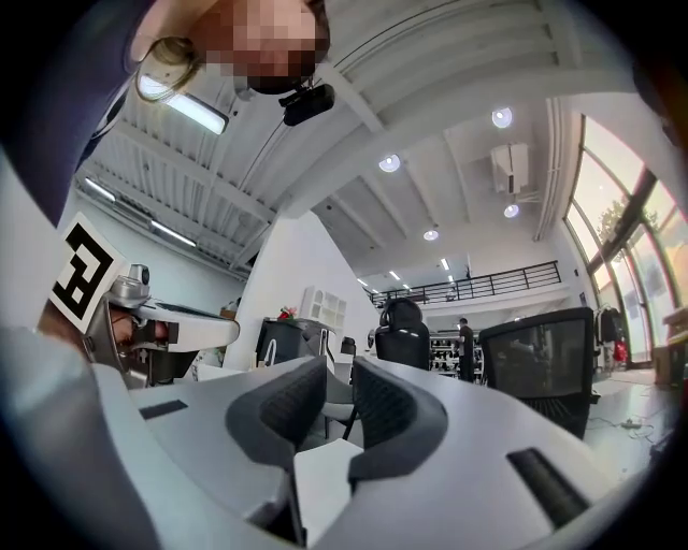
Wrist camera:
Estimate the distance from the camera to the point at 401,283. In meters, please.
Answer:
6.58 m
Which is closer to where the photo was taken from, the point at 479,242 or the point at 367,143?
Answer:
the point at 367,143
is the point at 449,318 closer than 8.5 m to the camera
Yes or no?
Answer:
yes
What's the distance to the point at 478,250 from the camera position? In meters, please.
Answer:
4.60 m
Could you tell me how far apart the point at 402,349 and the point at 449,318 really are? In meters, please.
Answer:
5.49 m
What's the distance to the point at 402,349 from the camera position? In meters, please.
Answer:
0.77 m
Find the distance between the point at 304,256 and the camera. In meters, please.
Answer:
3.07 m
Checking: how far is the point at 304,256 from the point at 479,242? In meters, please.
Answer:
5.78 m
